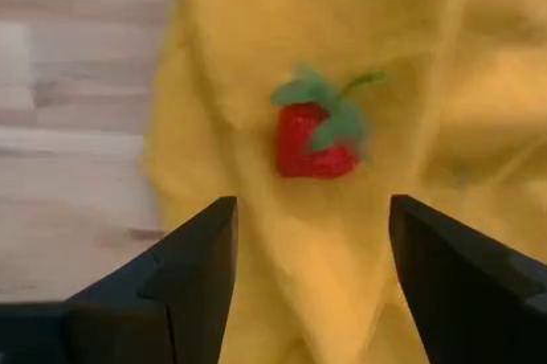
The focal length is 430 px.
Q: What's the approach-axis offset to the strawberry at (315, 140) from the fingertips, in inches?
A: 1.3 inches
